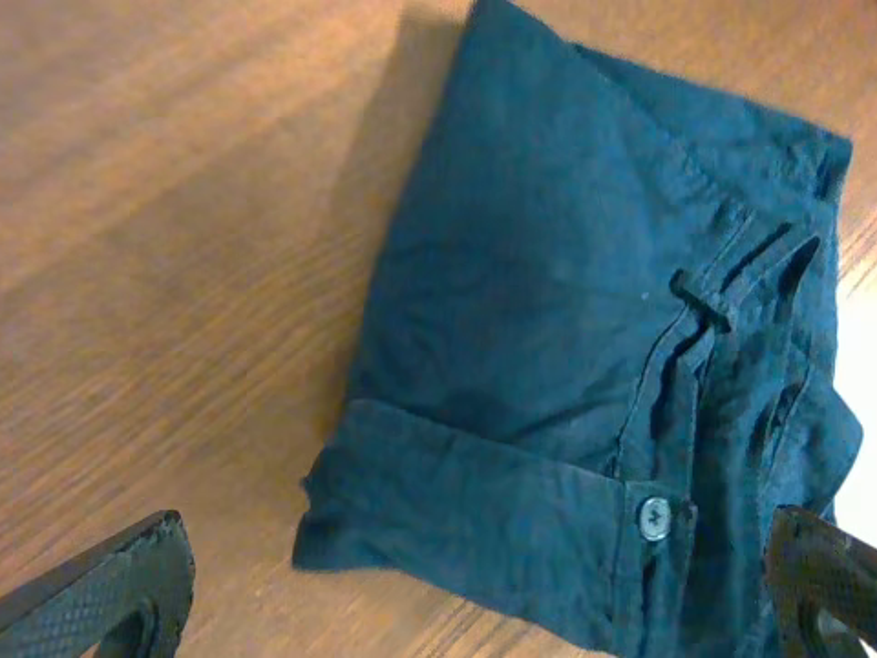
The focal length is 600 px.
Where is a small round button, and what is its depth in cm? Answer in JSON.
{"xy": [656, 509], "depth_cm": 24.4}
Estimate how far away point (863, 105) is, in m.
0.388
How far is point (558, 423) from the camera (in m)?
0.265
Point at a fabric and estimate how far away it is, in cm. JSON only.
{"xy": [592, 373], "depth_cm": 27.6}
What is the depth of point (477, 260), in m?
0.283
